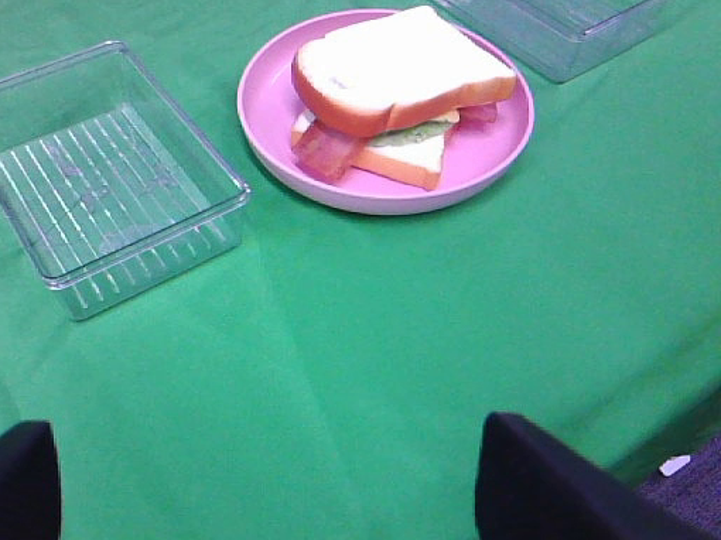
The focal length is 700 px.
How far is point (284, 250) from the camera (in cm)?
45.6
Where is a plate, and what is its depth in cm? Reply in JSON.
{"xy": [481, 154], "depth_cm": 49.4}
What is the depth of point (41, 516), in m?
0.110
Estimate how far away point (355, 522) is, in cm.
35.1
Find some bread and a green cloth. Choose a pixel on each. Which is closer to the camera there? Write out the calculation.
Bread: at (383, 74), depth ≈ 47.7 cm
Green cloth: at (266, 420), depth ≈ 38.4 cm
Compare the depths: 38.4 < 47.7
Closer to the camera: green cloth
